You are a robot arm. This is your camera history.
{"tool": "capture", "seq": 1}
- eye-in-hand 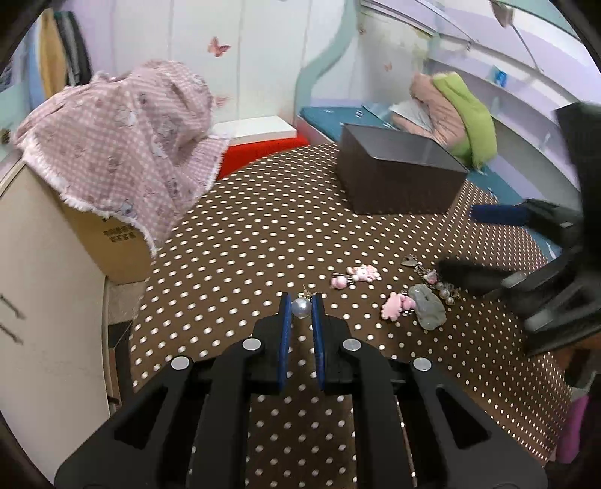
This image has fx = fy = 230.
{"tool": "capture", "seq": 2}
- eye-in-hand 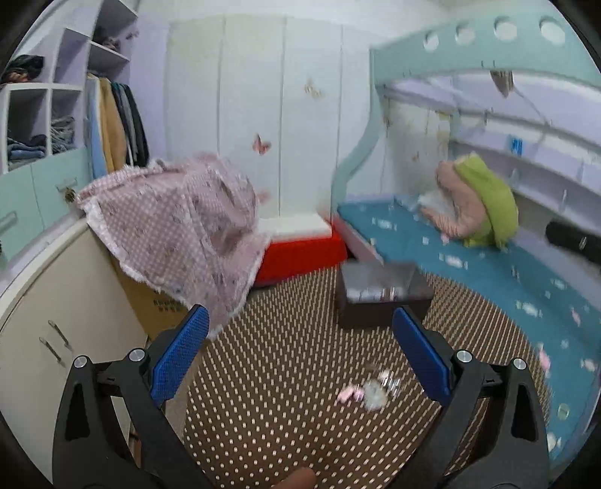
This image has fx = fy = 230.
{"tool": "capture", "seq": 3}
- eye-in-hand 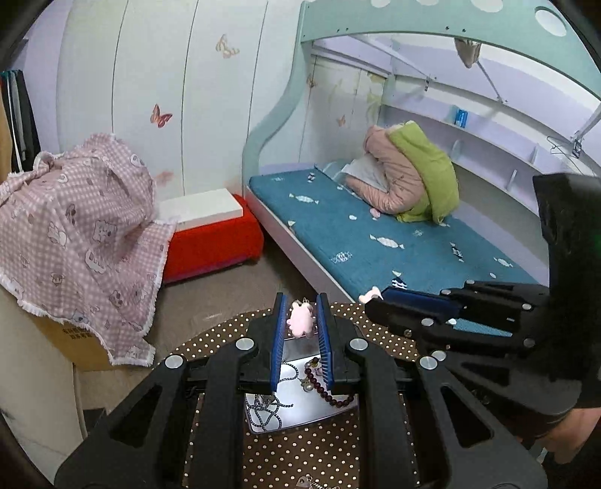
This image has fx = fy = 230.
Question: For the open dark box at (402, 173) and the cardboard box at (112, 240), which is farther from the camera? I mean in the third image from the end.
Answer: The cardboard box.

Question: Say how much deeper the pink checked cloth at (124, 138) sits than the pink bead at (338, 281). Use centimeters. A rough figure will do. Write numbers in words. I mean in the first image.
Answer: Twenty-eight centimetres.

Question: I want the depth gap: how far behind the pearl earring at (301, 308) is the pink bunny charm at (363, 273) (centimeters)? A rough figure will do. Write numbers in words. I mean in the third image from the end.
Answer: Six centimetres.

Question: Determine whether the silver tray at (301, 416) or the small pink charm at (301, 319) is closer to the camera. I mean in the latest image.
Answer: The small pink charm.

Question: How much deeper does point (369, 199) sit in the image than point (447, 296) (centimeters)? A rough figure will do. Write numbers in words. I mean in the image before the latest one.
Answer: One hundred thirty-three centimetres.

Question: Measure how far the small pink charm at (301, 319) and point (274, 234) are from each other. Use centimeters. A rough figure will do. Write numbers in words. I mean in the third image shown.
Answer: One hundred nine centimetres.

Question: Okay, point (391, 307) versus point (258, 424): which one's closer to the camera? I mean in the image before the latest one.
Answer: Point (258, 424).

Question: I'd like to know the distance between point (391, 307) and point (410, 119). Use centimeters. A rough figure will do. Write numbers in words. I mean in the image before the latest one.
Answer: One hundred seventy-four centimetres.

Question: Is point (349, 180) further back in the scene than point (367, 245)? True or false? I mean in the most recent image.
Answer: True.

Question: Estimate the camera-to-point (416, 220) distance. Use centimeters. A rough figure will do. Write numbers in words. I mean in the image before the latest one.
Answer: One hundred forty-six centimetres.

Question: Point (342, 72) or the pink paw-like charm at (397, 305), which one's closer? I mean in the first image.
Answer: The pink paw-like charm at (397, 305).

